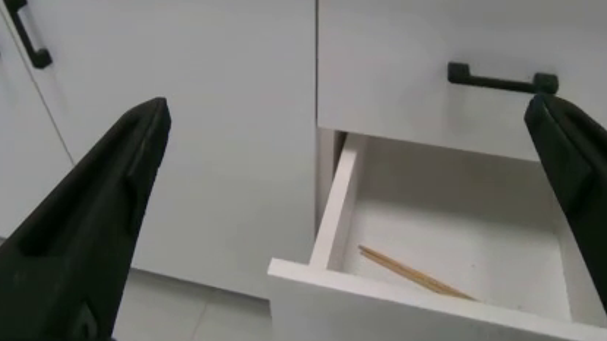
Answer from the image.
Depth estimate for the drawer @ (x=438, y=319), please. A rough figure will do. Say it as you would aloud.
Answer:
forty-three centimetres
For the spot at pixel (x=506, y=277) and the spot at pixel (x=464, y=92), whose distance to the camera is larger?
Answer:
the spot at pixel (x=506, y=277)
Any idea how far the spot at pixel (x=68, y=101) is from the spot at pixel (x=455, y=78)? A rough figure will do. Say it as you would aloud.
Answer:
fifty centimetres
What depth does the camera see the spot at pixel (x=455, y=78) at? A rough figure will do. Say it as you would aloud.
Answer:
forty-six centimetres
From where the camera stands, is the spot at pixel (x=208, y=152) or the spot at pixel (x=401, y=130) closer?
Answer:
the spot at pixel (x=401, y=130)
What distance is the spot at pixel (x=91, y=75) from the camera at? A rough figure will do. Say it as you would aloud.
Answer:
sixty centimetres
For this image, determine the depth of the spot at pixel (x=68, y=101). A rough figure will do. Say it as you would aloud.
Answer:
sixty-five centimetres
